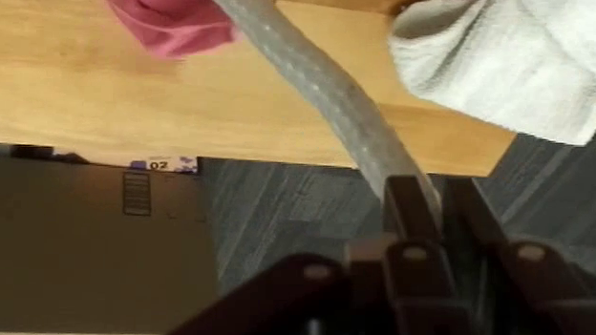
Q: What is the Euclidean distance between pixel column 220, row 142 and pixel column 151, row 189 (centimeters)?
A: About 55 centimetres.
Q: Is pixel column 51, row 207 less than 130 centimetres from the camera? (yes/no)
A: Yes.
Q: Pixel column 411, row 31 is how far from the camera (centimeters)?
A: About 44 centimetres.
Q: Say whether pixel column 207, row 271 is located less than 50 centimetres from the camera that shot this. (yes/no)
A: No.
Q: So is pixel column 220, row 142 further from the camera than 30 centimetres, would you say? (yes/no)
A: Yes.
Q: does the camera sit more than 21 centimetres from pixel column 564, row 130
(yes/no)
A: Yes.
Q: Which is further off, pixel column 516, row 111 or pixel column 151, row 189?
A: Pixel column 151, row 189.
